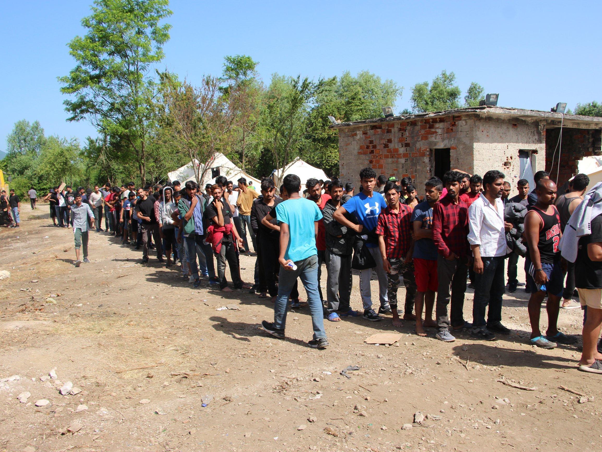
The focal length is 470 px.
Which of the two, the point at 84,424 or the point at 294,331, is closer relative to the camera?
the point at 84,424

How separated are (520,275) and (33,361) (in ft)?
26.3

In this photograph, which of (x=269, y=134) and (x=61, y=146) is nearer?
(x=269, y=134)

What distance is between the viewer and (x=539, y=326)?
5867mm

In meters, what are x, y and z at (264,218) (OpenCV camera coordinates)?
(-0.51, -0.10, 6.55)

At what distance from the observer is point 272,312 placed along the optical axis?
6.91m

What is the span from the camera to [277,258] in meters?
7.53

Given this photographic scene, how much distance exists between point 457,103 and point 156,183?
34095mm

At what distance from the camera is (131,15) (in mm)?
25967

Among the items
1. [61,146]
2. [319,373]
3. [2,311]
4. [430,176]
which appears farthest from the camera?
[61,146]

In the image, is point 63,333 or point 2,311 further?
point 2,311

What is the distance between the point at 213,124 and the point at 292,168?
27.3ft

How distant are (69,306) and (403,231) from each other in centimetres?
550

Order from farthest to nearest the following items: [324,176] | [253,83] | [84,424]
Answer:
[253,83] > [324,176] > [84,424]

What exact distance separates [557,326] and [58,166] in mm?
46720

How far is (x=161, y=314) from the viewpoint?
7021mm

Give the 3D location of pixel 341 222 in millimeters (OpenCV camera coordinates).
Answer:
(530, -43, 6164)

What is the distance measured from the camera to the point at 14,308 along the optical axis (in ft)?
25.1

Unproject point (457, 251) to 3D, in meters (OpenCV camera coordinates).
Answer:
(1.80, 0.29, 5.37)

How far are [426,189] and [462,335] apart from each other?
1830 millimetres

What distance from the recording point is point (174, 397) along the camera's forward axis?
14.3ft

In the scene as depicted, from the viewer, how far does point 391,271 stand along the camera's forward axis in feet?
19.8

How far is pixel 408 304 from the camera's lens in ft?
20.8
